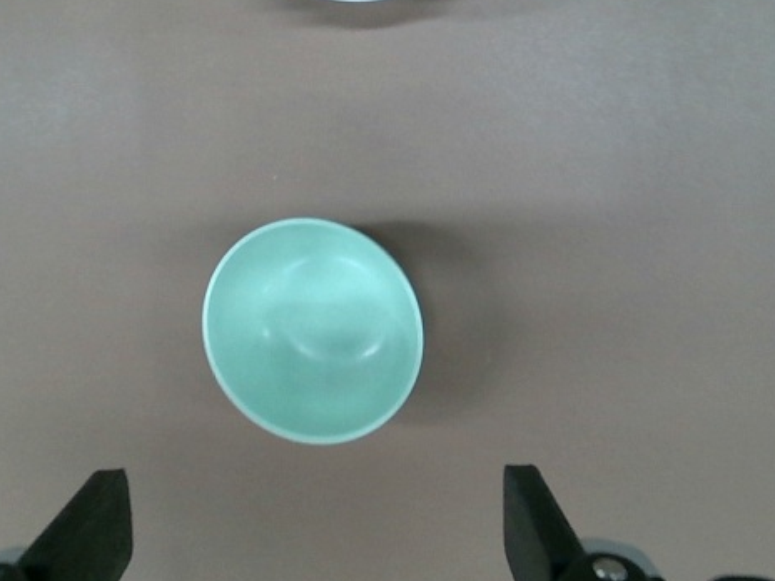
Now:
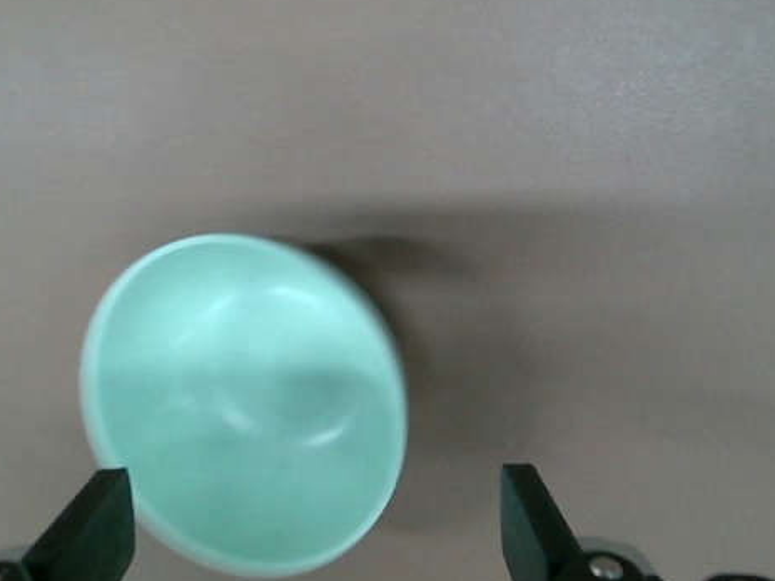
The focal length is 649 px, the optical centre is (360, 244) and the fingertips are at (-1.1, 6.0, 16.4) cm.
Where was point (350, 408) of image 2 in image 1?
[380, 341]
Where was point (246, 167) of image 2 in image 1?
[305, 174]
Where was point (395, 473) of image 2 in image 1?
[411, 384]
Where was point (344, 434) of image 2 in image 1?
[375, 357]
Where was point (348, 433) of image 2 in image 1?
[378, 357]
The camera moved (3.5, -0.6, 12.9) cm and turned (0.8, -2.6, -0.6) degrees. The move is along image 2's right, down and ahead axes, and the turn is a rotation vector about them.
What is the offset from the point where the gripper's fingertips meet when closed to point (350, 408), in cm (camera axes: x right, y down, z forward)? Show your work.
Match in image 1: (380, 341)
Lens distortion: small
With the camera's turn undone = (380, 341) rotated by (-0.8, 2.6, 0.6) degrees = (409, 351)
Parallax in x = 409 − 350 = 59 px
Pixels from centre = 409 − 360 = 49 px
Depth = (focal length × move right − pixels from centre × move ahead) / parallax = (649 × 3.5 − 49 × 12.9) / 59 = (2271.5 − 632.1) / 59 = 1639.4 / 59 = 27.8 cm
Right of the camera = (x − centre x) × depth / focal length = (350 − 360) × 27.8 / 649 = -0.4 cm
Down from the camera = (y − centre y) × depth / focal length = (408 − 244) × 27.8 / 649 = 7.0 cm
From the fingertips = (right, down, depth) − fingertips = (-0.4, 7.0, 27.8) − (-1.1, 6.0, 16.4) = (0.7, 1.0, 11.4) cm
Between the fingers? no
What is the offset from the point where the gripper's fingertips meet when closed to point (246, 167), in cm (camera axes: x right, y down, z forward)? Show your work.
Match in image 1: (305, 174)
Lens distortion: small
With the camera's turn undone = (305, 174) rotated by (-0.8, 2.6, 0.6) degrees = (335, 183)
Parallax in x = 335 − 246 = 89 px
Pixels from centre = 335 − 360 = -25 px
Depth = (focal length × move right − pixels from centre × move ahead) / parallax = (649 × 3.5 − (-25) × 12.9) / 89 = (2271.5 − (-322.5)) / 89 = 2594 / 89 = 29.1 cm
Right of the camera = (x − centre x) × depth / focal length = (246 − 360) × 29.1 / 649 = -5.1 cm
Down from the camera = (y − centre y) × depth / focal length = (167 − 244) × 29.1 / 649 = -3.5 cm
From the fingertips = (right, down, depth) − fingertips = (-5.1, -3.5, 29.1) − (-1.1, 6.0, 16.4) = (-4.0, -9.5, 12.7) cm
Between the fingers? no
